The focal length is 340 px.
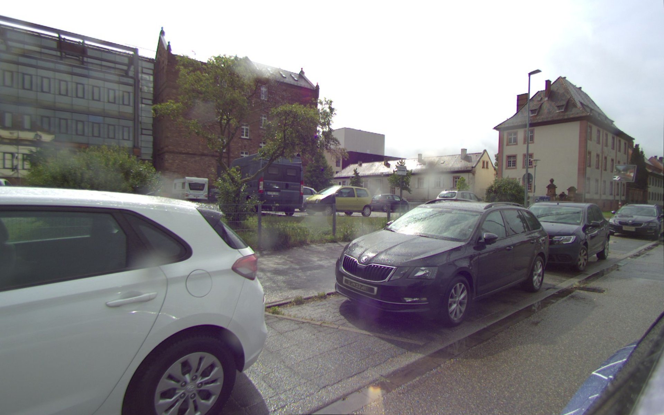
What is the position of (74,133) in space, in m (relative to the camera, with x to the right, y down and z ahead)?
(-26.75, -7.11, 36.27)

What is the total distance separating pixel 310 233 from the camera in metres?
10.1

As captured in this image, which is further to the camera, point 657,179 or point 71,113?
point 657,179

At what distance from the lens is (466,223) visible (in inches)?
269

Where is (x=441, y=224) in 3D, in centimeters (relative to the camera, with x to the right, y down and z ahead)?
(203, 37, 613)

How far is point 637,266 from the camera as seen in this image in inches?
327

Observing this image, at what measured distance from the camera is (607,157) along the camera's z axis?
48.0 metres

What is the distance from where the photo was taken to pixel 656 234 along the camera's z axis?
14757mm

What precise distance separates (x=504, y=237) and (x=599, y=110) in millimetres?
58931

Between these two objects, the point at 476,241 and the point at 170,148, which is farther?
the point at 170,148

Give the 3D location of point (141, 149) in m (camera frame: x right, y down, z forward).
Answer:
(-24.05, -6.75, 44.29)

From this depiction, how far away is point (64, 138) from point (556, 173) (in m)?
58.4

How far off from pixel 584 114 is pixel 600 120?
442cm

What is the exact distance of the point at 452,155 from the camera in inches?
2383

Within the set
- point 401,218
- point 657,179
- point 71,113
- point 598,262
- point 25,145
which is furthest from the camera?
point 657,179

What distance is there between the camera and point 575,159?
43671 millimetres

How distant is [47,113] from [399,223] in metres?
42.7

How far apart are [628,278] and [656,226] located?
11.1 metres

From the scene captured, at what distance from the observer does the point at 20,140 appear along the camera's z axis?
33690 millimetres

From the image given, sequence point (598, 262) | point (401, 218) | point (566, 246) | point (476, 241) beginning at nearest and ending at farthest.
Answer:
1. point (476, 241)
2. point (401, 218)
3. point (566, 246)
4. point (598, 262)

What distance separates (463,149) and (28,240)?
62443mm

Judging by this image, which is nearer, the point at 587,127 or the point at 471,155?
the point at 587,127

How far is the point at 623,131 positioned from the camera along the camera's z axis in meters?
51.8
